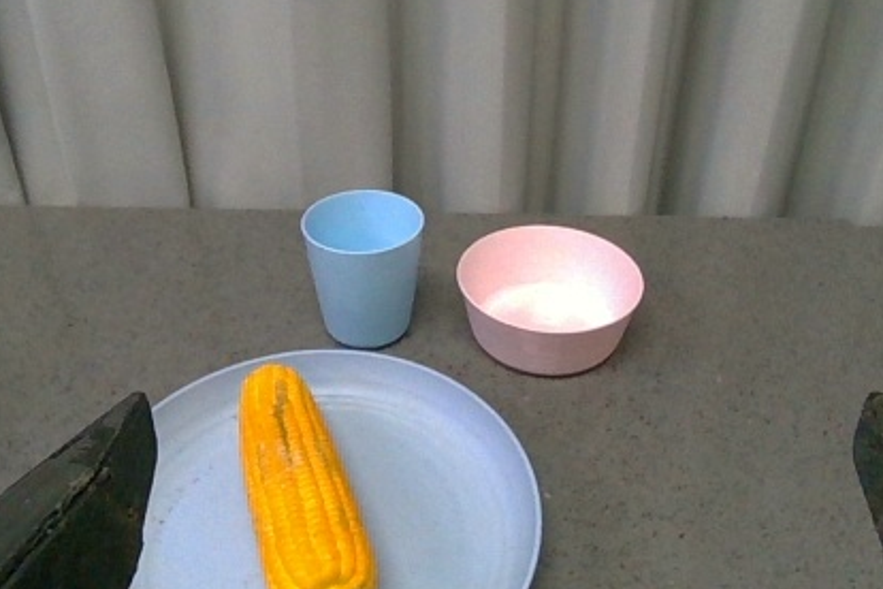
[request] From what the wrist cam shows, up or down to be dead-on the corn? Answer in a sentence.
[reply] To face the corn head-on, the arm should shift in its camera frame down.
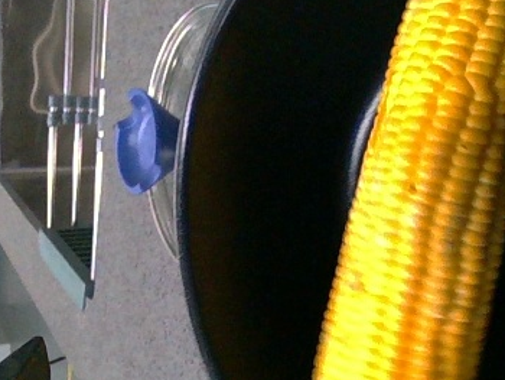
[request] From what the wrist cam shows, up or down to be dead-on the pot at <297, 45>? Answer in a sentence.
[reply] To face the pot at <297, 45> head-on, the arm should shift in its camera frame up.
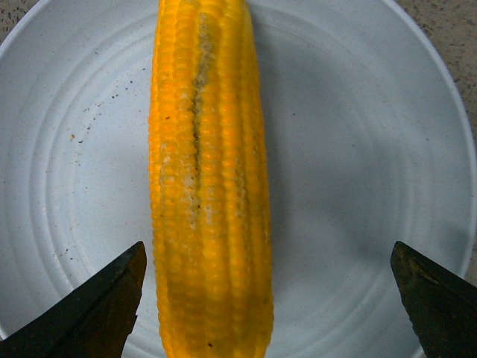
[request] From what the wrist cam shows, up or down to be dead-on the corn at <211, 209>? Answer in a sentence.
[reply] To face the corn head-on, the arm should shift in its camera frame up.
